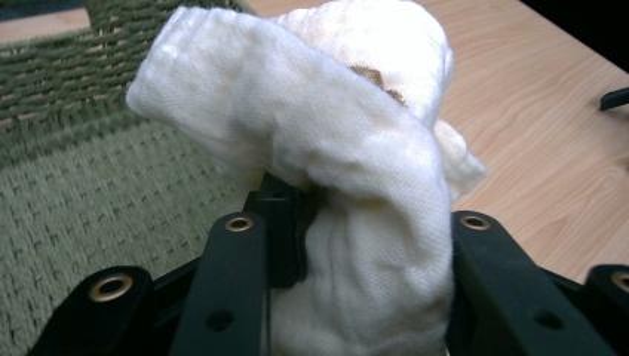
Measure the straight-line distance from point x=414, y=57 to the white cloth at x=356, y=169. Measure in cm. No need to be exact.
~4cm.
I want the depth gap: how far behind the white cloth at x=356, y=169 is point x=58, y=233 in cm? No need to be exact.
~16cm.
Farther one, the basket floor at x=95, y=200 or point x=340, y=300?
The basket floor at x=95, y=200.
